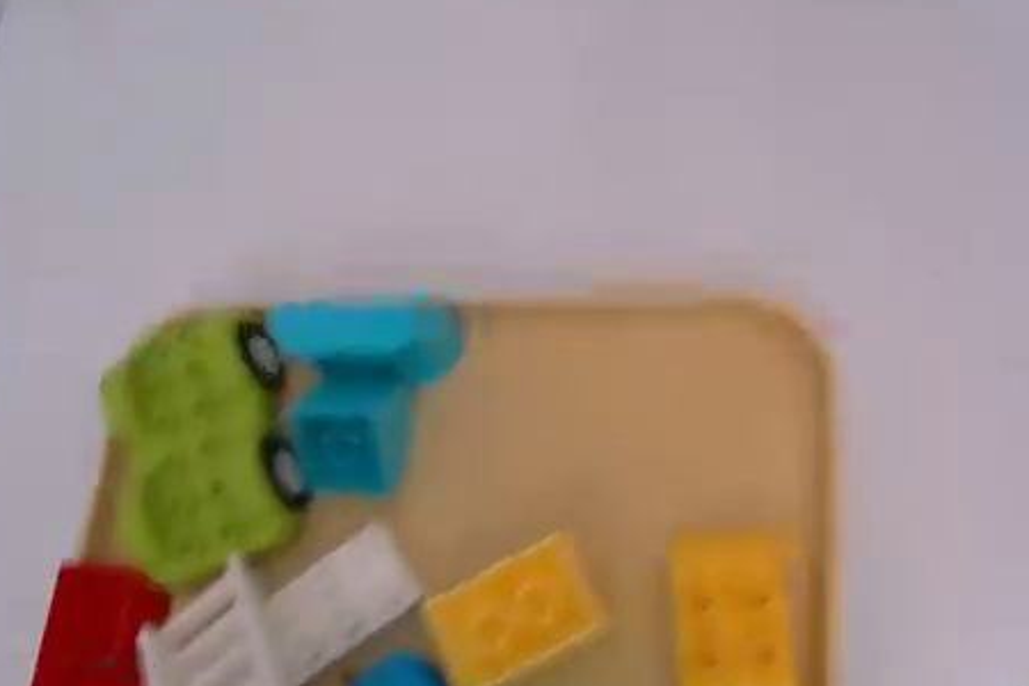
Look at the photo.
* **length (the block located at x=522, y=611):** 1.9 in.
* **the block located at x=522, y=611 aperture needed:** 1.3 in.
